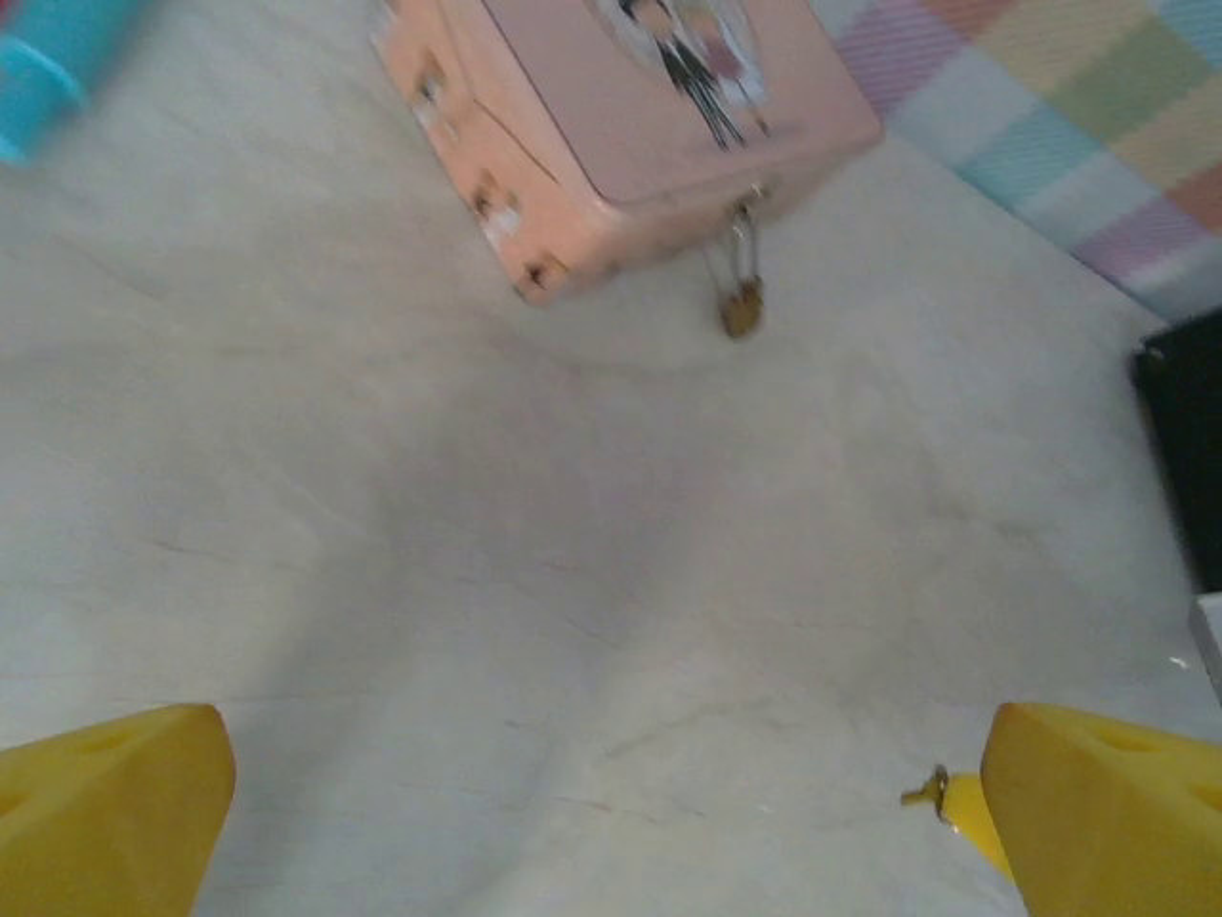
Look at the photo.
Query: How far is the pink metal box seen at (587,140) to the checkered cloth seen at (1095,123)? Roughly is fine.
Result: ~54 cm
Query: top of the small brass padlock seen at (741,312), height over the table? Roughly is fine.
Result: It reaches 5 cm.
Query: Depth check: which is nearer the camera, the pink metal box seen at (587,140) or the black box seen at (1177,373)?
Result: The pink metal box is nearer the lens.
